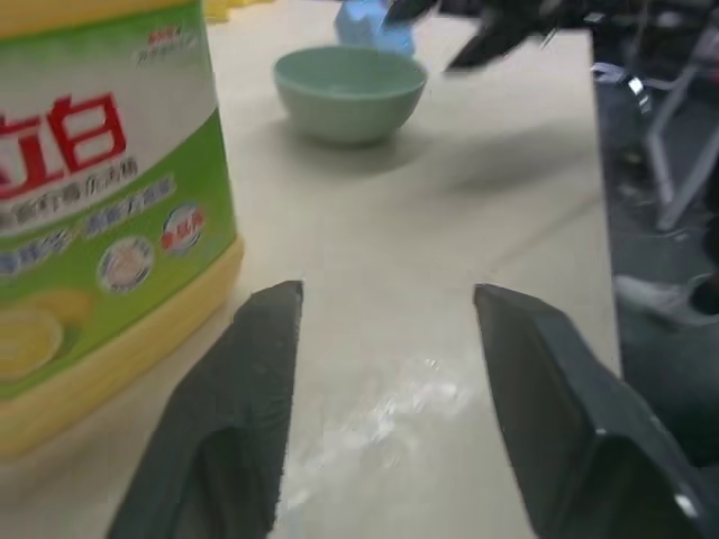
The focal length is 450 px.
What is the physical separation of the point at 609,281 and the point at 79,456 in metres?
0.285

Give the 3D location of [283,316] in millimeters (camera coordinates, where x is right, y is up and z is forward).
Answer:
(-14, -8, 82)

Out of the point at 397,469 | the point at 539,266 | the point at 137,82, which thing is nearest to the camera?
the point at 137,82

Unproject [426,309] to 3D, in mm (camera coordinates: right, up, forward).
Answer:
(36, -21, 241)

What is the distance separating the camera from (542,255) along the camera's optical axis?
0.277 m

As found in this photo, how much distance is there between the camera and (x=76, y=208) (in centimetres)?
13.4

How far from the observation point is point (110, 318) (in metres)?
0.164

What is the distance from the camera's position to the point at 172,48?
139 millimetres

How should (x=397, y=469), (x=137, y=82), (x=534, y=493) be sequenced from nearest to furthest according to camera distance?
(x=534, y=493), (x=137, y=82), (x=397, y=469)

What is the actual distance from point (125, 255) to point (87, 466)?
0.089 meters

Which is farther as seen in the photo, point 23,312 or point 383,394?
point 383,394

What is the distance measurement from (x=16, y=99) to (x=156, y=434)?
0.333 feet

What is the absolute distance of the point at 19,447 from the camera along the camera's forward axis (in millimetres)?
162

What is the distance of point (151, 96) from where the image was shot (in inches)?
5.49

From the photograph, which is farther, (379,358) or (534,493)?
(379,358)

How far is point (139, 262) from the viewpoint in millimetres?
159

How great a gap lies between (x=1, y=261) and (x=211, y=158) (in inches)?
3.04

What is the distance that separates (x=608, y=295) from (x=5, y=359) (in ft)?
0.928

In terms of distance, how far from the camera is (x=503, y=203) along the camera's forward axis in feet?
1.037

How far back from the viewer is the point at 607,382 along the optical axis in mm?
63

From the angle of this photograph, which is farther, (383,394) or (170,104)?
(383,394)

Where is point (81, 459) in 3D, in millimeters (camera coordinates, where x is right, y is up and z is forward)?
(-111, -75, 174)
